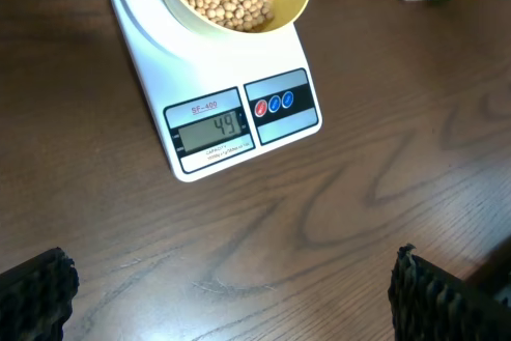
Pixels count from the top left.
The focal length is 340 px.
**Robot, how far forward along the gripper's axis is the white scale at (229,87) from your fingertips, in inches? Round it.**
8

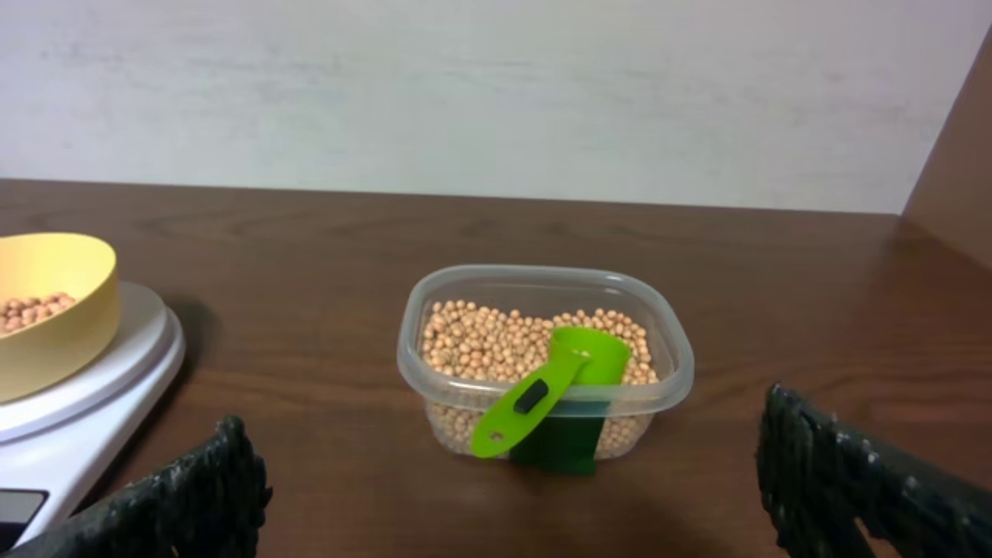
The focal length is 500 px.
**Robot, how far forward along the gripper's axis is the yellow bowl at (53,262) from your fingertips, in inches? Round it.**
9

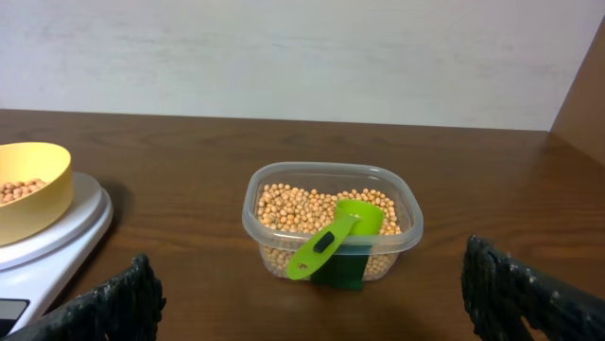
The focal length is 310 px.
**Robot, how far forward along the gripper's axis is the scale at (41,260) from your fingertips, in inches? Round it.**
5

